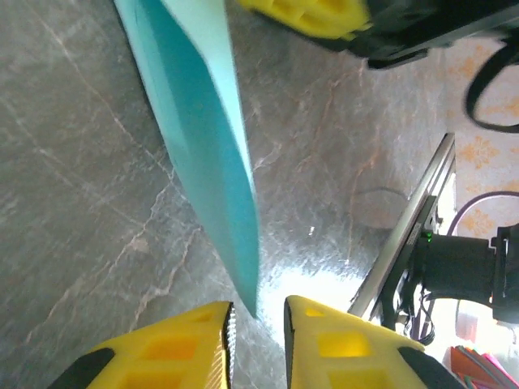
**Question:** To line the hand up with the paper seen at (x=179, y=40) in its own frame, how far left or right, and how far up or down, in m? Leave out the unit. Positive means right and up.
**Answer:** (-0.022, 0.072)

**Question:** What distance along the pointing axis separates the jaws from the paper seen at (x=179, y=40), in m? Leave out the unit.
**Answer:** 0.026

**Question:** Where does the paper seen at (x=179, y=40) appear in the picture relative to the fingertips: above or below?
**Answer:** above

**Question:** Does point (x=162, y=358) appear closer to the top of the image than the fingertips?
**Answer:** no

